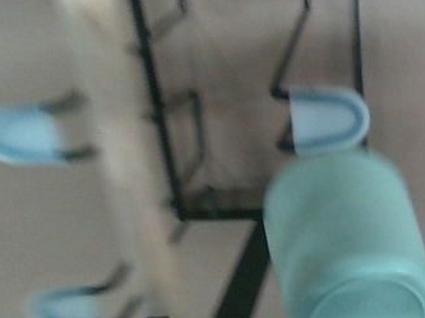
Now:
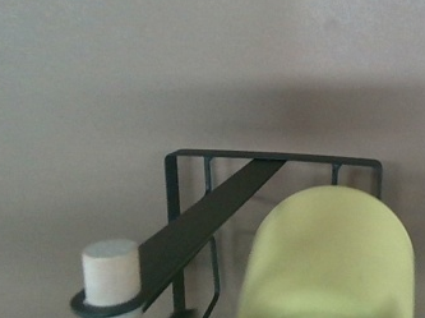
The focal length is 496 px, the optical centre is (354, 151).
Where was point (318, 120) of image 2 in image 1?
out of view
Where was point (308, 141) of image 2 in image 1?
out of view
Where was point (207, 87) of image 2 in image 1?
out of view
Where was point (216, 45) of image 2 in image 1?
out of view
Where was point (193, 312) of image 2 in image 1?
on the gripper
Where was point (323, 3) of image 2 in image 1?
out of view
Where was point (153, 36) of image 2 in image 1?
out of view
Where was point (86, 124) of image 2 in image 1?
out of view
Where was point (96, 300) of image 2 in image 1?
moved
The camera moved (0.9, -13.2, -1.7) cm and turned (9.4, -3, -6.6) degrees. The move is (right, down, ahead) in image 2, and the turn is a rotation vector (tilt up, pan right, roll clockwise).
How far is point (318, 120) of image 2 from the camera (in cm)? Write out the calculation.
Match in image 1: out of view, so can't triangulate
Depth by eye ~ 29.1 cm
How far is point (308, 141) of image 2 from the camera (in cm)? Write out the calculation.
Match in image 1: out of view, so can't triangulate
Depth by eye ~ 29.4 cm
